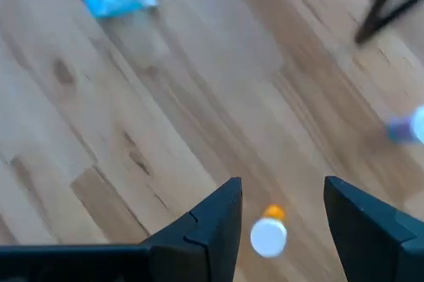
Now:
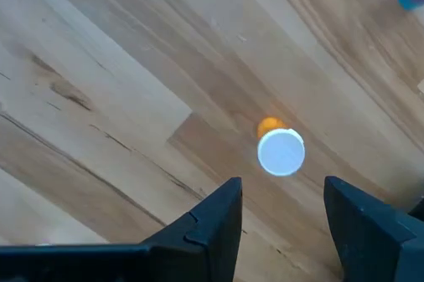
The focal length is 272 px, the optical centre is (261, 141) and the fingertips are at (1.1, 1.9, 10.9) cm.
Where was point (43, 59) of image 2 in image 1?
[130, 136]
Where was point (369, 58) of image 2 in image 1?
[361, 172]
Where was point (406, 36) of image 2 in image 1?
[395, 161]
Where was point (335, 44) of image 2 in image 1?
[332, 156]
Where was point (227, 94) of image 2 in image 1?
[245, 181]
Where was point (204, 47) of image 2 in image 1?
[235, 144]
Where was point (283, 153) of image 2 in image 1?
[268, 239]
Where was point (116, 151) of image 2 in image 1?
[158, 207]
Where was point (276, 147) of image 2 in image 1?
[264, 234]
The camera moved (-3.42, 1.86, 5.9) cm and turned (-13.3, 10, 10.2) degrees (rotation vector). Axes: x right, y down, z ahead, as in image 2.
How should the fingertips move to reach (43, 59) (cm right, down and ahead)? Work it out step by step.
Match in image 1: (130, 136)
Lens distortion: small
Without the rotation = (130, 136) rotated by (13.3, -10, -10.2) degrees = (57, 99)
Shift in y = 99 − 59 = 40 px
Pixels from centre = 99 − 141 = -42 px
Depth = (focal length × move down − pixels from centre × move ahead) ÷ shift = (272 × 1.86 − (-42) × 5.9) ÷ 40 = (505.92 − (-247.8)) ÷ 40 = 753.72 ÷ 40 = 18.8 cm
Right of the camera ≈ -15.3 cm
Down from the camera ≈ -5.8 cm
Offset = (right, down, depth) − fingertips = (-15.3, -5.8, 18.8) − (1.1, 1.9, 10.9) = (-16.4, -7.7, 7.9) cm
Would closing now pinch that exact spot? no
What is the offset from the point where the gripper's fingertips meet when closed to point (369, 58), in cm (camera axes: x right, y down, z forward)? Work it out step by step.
Match in image 1: (361, 172)
Lens distortion: small
Without the rotation = (361, 172) rotated by (13.3, -10, -10.2) degrees = (309, 95)
Shift in x = 309 − 369 = -60 px
Pixels from centre = 309 − 261 = 48 px
Depth = (focal length × move right − pixels from centre × move ahead) ÷ shift = (272 × (-3.42) − 48 × 5.9) ÷ (-60) = (-930.24 − 283.2) ÷ (-60) = -1213.44 ÷ (-60) = 20.2 cm
Right of the camera = (x − centre x) × depth ÷ focal length = (369 − 261) × 20.2 ÷ 272 = 8.0 cm
Down from the camera = (y − centre y) × depth ÷ focal length = (58 − 141) × 20.2 ÷ 272 = -6.2 cm
Offset = (right, down, depth) − fingertips = (8.0, -6.2, 20.2) − (1.1, 1.9, 10.9) = (6.9, -8.1, 9.3) cm
Would closing now pinch that exact spot? no
